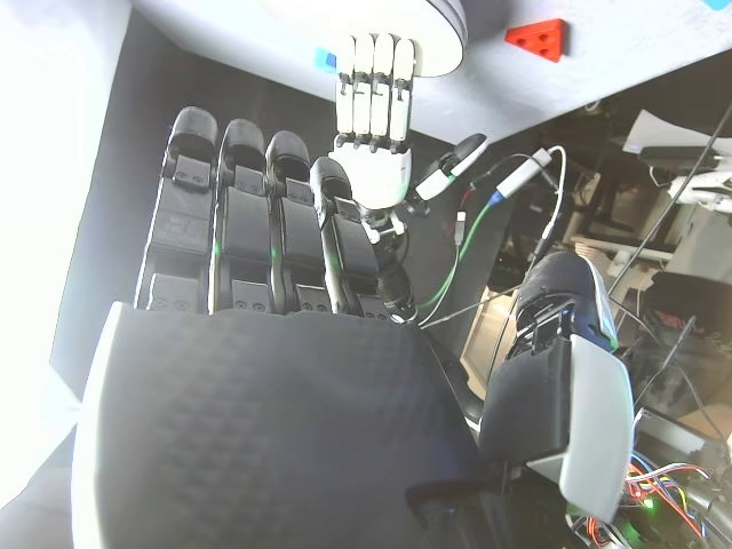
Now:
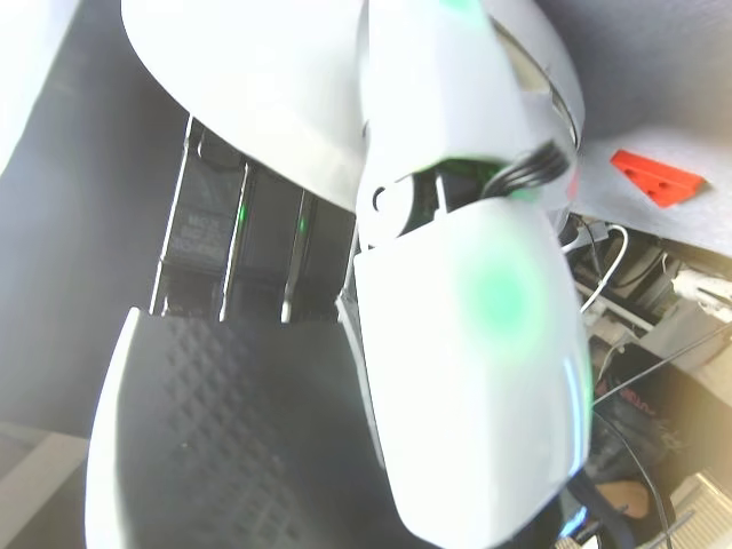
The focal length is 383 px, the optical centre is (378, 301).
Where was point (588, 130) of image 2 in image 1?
[482, 24]
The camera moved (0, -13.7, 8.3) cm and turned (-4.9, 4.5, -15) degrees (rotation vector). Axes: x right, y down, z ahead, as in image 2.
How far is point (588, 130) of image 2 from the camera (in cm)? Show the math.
In image 1: (482, 24)
Lens distortion: too large to triangulate
Estimated depth ≈ 23.5 cm
